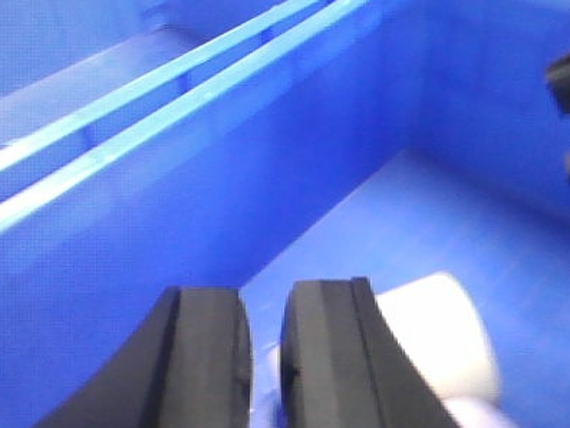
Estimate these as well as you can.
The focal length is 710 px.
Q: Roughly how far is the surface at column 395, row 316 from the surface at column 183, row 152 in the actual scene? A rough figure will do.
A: ~14 centimetres
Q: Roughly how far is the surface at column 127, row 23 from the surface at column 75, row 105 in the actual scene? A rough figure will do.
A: ~13 centimetres
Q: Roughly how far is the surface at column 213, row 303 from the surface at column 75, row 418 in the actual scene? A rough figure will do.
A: ~3 centimetres
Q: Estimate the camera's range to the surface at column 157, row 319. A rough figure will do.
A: ~10 centimetres
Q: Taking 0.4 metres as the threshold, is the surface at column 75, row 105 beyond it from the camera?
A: Yes
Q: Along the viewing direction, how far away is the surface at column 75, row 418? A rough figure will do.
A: ~8 centimetres
